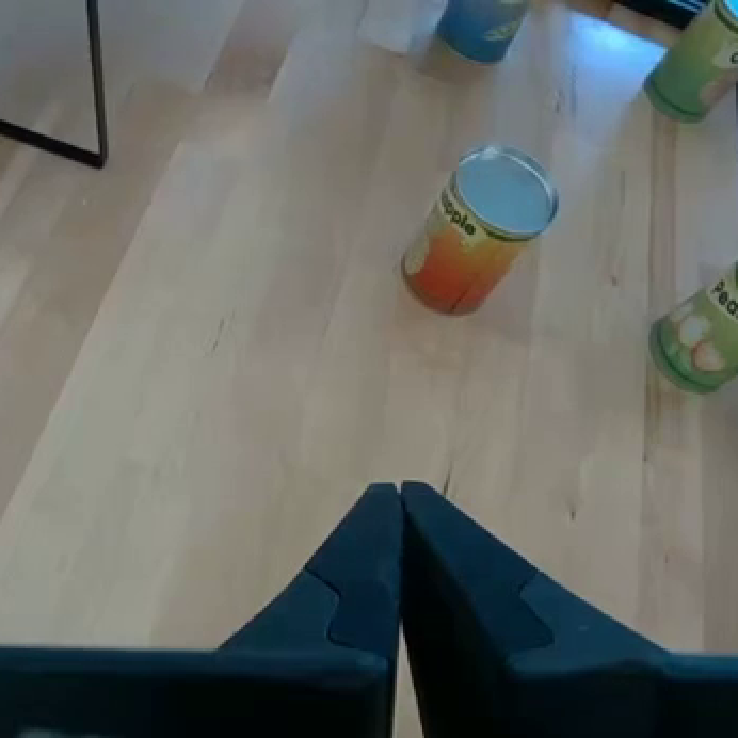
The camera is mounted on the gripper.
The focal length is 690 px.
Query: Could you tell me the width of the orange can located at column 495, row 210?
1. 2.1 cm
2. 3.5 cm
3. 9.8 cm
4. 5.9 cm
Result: 4
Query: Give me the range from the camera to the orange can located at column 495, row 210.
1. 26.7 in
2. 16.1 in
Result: 2
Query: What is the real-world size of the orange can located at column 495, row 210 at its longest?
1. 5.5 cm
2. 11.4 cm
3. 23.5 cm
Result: 2
